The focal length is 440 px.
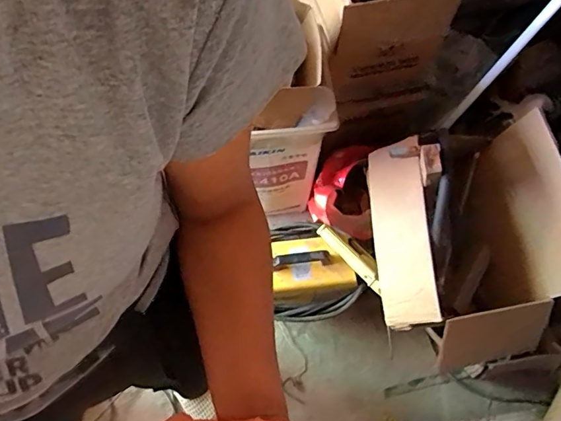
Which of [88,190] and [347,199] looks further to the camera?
[347,199]

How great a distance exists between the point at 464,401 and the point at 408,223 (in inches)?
20.08

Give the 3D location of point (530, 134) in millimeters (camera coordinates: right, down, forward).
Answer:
(589, -180, 1056)

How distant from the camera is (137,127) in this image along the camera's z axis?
0.633 ft

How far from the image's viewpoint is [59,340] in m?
0.303

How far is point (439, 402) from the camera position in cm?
116.7

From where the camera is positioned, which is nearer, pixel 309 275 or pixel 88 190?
pixel 88 190

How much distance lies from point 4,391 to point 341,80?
40.76 inches

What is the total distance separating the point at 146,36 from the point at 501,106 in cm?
136.7

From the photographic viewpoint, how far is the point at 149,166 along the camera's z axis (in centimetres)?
21.0

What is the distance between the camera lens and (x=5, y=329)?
0.753 feet

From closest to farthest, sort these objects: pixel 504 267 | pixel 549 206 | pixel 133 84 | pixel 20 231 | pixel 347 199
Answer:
pixel 133 84 < pixel 20 231 < pixel 549 206 < pixel 504 267 < pixel 347 199

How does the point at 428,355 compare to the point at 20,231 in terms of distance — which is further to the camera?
the point at 428,355

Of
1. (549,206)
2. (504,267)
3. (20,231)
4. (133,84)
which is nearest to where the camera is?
(133,84)

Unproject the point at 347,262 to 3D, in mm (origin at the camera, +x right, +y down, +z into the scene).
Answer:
(170, 129, 1128)

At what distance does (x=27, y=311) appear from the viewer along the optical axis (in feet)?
0.752

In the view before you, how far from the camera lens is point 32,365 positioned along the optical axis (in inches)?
11.73

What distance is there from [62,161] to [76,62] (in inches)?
1.75

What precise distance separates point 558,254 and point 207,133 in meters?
1.014

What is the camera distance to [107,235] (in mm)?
225

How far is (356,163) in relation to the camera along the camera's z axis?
4.071 feet

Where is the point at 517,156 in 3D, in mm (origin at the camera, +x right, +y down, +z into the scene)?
(571, -130, 1082)
